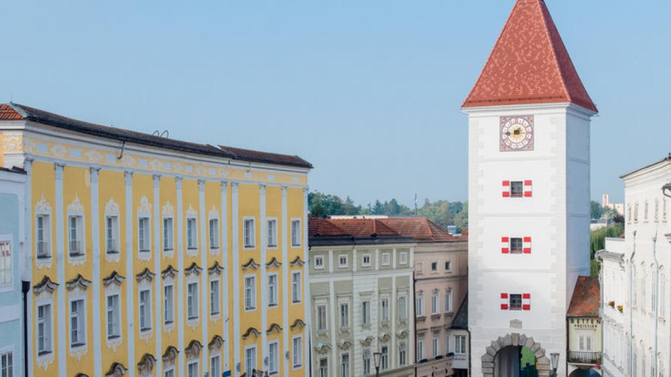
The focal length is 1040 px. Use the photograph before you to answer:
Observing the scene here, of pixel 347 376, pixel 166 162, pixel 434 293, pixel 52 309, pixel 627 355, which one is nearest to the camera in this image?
pixel 52 309

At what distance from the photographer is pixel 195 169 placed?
43871 millimetres

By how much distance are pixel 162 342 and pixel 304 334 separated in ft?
49.7

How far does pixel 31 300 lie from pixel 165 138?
12.0m

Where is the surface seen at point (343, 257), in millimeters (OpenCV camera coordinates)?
(490, 4003, 60679)

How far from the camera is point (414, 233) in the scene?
7695cm

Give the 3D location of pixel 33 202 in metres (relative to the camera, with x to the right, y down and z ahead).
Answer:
(-8.80, 0.40, 31.30)

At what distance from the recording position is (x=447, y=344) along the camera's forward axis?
74126mm

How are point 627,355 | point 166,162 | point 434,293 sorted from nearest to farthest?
point 166,162 < point 627,355 < point 434,293

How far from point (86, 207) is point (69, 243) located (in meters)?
1.67

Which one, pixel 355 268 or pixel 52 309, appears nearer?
pixel 52 309

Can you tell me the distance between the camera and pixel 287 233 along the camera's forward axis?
53.5 meters

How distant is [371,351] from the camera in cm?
6391

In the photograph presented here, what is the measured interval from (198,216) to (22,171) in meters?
14.5

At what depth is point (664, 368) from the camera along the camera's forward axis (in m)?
40.5

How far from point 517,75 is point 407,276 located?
15885 millimetres

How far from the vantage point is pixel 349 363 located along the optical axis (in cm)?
6133

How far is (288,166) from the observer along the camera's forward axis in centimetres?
5300

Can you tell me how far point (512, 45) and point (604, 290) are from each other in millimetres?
19486

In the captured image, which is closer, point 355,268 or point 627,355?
point 627,355

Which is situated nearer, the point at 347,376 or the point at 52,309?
the point at 52,309

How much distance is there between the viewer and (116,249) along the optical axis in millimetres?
37349

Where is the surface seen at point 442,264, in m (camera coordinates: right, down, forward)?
(7.58, 5.39, 73.33)
